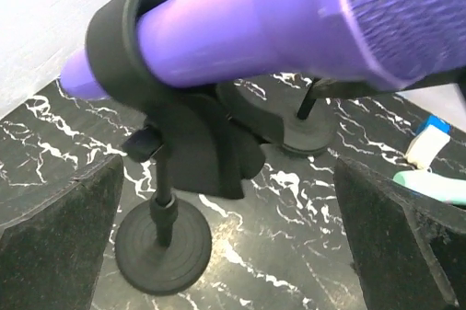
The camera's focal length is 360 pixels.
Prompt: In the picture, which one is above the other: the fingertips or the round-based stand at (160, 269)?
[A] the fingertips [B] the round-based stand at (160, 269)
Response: [A]

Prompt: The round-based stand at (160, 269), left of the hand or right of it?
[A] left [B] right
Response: [A]

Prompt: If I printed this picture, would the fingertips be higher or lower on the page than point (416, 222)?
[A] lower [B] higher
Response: [B]

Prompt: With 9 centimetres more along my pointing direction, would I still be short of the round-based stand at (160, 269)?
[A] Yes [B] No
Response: [B]

